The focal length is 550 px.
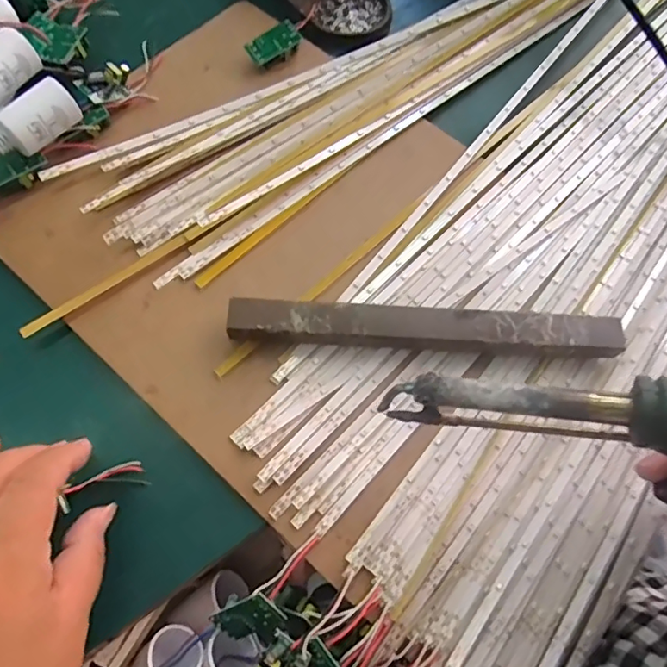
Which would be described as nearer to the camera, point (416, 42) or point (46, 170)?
point (46, 170)

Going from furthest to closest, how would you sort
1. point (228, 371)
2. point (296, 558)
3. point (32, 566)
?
1. point (228, 371)
2. point (296, 558)
3. point (32, 566)

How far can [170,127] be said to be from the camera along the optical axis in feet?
1.195

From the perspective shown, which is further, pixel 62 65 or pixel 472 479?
pixel 62 65

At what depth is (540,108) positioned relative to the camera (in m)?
0.384

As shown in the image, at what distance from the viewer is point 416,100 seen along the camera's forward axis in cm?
38.1

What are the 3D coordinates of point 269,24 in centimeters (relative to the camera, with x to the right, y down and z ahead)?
(-4.7, -22.8, 40.3)

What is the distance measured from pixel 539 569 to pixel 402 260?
0.603ft

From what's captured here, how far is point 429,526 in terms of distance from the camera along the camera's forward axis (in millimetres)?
281

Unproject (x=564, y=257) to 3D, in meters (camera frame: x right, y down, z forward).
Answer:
(0.144, -0.048, 0.340)

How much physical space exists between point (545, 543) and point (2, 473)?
256 millimetres

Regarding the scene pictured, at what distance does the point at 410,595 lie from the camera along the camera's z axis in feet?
0.878

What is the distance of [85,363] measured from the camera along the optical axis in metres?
0.308

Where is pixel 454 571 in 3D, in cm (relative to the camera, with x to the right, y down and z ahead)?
(6.0, 11.9, 27.2)

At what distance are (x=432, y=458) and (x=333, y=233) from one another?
150 millimetres

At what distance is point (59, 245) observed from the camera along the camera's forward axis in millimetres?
332

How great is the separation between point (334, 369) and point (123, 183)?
0.566 ft

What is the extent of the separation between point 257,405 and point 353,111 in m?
0.216

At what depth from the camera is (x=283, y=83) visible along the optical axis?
0.384 m

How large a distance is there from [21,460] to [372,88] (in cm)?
31.7

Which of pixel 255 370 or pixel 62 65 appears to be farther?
pixel 62 65

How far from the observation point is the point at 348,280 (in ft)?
1.083

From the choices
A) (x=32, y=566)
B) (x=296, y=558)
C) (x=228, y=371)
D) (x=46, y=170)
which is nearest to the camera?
(x=32, y=566)
